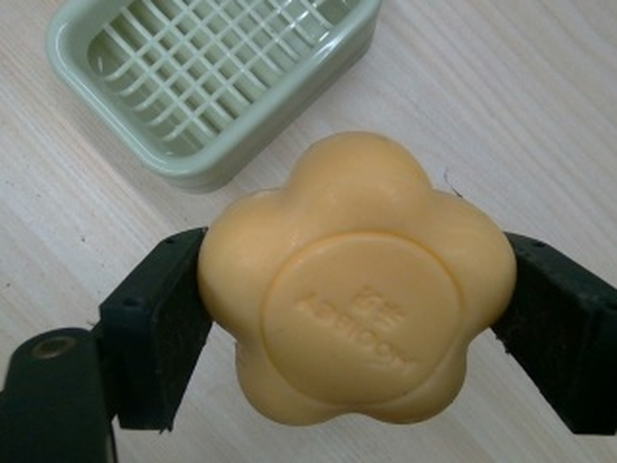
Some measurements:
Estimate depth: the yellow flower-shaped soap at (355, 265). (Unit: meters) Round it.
0.07 m
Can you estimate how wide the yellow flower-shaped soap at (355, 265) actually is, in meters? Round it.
0.05 m
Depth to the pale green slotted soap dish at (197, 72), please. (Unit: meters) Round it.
0.18 m
